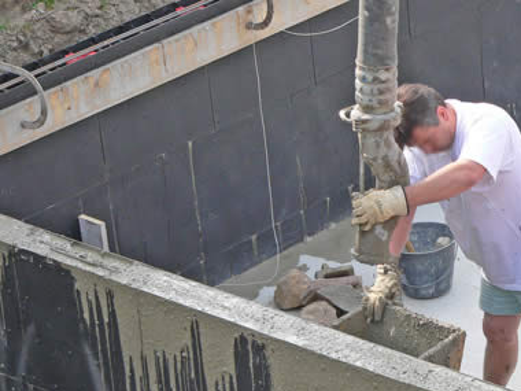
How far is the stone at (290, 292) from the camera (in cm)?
1470.8
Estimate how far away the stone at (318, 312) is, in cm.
1407.6
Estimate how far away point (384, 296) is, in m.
11.666
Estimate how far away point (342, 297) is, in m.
14.502
